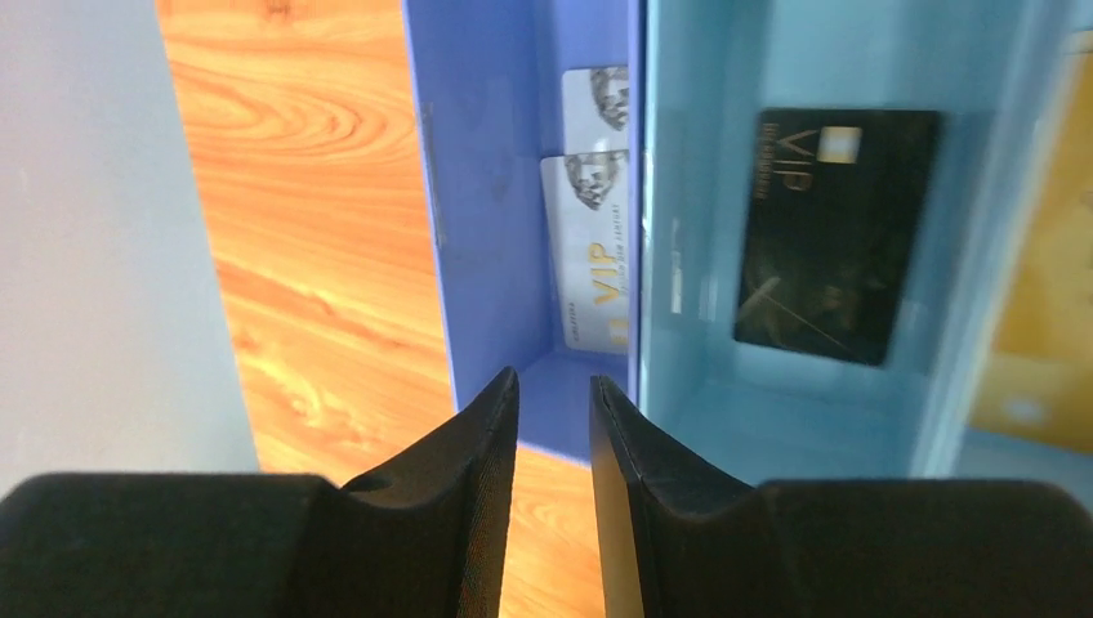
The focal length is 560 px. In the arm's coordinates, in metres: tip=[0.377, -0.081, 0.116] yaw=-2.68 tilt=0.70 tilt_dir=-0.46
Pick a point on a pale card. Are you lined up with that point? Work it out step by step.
Pale card: at (590, 251)
Spot straight below the gripper: (661, 293)
Offset right in the image ~ -0.031 m
Offset up in the image ~ 0.013 m
Image right, in the arm's axes = (cos(yaw), sin(yaw)) = (cos(-2.68), sin(-2.68)) = (-0.895, -0.445)
Image up, in the arm's axes = (-sin(yaw), cos(yaw)) = (0.445, -0.895)
Move = offset right * image right + offset up * image up = -0.031 * (-0.895, -0.445) + 0.013 * (0.445, -0.895) = (0.034, 0.002) m
New position = tip + move = (0.377, -0.081) + (0.034, 0.002) = (0.411, -0.079) m
Length of the move = sqrt(0.034**2 + 0.002**2) = 0.034 m
Lined up (within 0.02 m)? 0.034 >= 0.02, so no
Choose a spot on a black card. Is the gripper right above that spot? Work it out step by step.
Black card: at (835, 232)
Spot straight below the gripper: (661, 293)
Offset right in the image ~ 0.061 m
Offset up in the image ~ 0.032 m
Image right, in the arm's axes = (cos(yaw), sin(yaw)) = (cos(-2.68), sin(-2.68)) = (-0.895, -0.445)
Image up, in the arm's axes = (-sin(yaw), cos(yaw)) = (0.445, -0.895)
Move = offset right * image right + offset up * image up = 0.061 * (-0.895, -0.445) + 0.032 * (0.445, -0.895) = (-0.040, -0.056) m
New position = tip + move = (0.377, -0.081) + (-0.040, -0.056) = (0.337, -0.137) m
Length of the move = sqrt((-0.040)**2 + (-0.056)**2) = 0.069 m
Lined up (within 0.02 m)? 0.069 >= 0.02, so no
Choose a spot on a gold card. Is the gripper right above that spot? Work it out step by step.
Gold card: at (1044, 322)
Spot straight below the gripper: (661, 293)
Offset right in the image ~ 0.123 m
Offset up in the image ~ 0.011 m (as if seen from straight overhead; perspective puts the point's pixel below the landing spot)
Image right, in the arm's axes = (cos(yaw), sin(yaw)) = (cos(-2.68), sin(-2.68)) = (-0.895, -0.445)
Image up, in the arm's axes = (-sin(yaw), cos(yaw)) = (0.445, -0.895)
Move = offset right * image right + offset up * image up = 0.123 * (-0.895, -0.445) + 0.011 * (0.445, -0.895) = (-0.105, -0.065) m
New position = tip + move = (0.377, -0.081) + (-0.105, -0.065) = (0.272, -0.146) m
Length of the move = sqrt((-0.105)**2 + (-0.065)**2) = 0.123 m
Lined up (within 0.02 m)? 0.123 >= 0.02, so no
